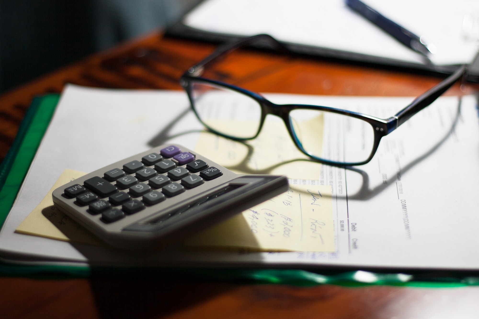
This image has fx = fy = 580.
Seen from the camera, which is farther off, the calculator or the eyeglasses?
The eyeglasses.
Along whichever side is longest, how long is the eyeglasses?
144 millimetres.
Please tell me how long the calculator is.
119 millimetres.
